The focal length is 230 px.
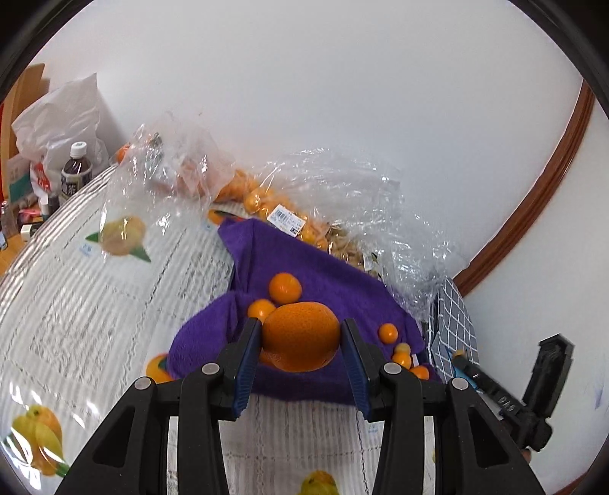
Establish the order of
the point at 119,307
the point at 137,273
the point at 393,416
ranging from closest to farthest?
the point at 393,416, the point at 119,307, the point at 137,273

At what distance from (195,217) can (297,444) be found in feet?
1.018

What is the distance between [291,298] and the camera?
0.275 m

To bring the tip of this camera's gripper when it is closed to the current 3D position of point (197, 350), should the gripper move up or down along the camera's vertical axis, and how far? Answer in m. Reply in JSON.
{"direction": "down", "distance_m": 0.034}

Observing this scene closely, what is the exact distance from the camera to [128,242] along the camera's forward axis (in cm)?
20.9

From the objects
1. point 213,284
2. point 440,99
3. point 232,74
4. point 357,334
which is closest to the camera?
point 357,334

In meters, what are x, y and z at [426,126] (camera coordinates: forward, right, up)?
(0.390, 0.273, 0.299)

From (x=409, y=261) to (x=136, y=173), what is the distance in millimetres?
484

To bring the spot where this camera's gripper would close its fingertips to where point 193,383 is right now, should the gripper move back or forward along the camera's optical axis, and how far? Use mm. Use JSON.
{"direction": "back", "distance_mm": 63}

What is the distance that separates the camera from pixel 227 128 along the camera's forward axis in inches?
15.07

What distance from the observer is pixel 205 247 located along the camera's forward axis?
0.285 metres

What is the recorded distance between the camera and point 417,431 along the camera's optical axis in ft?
0.154

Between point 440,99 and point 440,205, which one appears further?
point 440,205

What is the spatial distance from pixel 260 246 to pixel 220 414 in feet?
0.876

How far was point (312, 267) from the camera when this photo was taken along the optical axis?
0.362 metres

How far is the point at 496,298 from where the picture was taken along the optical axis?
55.0cm

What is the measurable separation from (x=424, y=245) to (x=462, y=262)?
0.094m

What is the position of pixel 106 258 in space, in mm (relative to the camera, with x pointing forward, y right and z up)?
(185, -207, 6)

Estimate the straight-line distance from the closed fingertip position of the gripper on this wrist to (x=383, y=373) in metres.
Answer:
0.063

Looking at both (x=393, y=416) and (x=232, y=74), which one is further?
(x=232, y=74)

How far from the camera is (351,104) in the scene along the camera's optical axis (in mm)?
367

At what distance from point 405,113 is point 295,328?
0.485 m

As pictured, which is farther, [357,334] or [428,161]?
[428,161]

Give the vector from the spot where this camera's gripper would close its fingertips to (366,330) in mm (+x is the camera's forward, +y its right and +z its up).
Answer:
(204, 100, -65)

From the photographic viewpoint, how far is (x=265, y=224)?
1.068ft

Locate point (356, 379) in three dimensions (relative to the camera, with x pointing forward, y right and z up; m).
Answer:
(0.083, 0.022, -0.046)

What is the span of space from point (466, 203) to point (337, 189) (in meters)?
0.398
